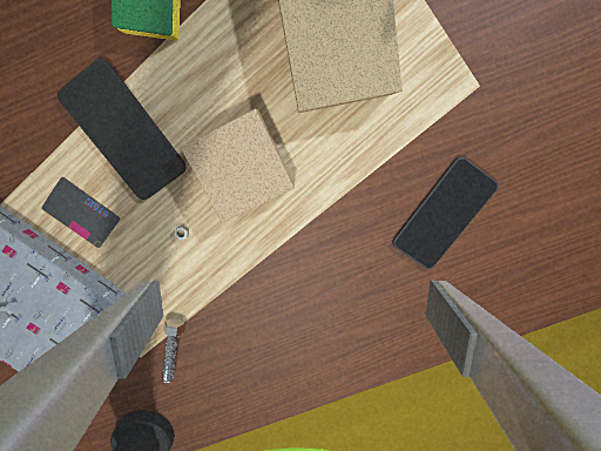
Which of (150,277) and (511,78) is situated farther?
(150,277)

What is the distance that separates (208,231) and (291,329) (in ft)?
0.598

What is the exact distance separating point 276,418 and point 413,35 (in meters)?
0.561

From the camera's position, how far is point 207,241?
475 millimetres

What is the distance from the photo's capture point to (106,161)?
0.446m

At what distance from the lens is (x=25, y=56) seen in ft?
1.362

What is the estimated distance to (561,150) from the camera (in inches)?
17.70

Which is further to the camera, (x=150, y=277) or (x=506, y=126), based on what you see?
(x=150, y=277)

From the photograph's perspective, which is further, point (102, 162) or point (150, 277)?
point (150, 277)

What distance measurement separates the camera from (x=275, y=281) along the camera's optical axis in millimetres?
494

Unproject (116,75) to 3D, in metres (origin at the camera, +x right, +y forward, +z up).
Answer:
(-0.211, 0.413, 0.172)

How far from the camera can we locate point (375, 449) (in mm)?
1688

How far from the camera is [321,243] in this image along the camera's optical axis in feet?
1.573

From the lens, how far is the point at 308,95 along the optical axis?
37.6 centimetres

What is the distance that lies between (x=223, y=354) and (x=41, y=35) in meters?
0.458

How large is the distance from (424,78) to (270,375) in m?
0.453

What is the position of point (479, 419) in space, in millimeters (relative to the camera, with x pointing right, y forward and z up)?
(821, 1648, -891)
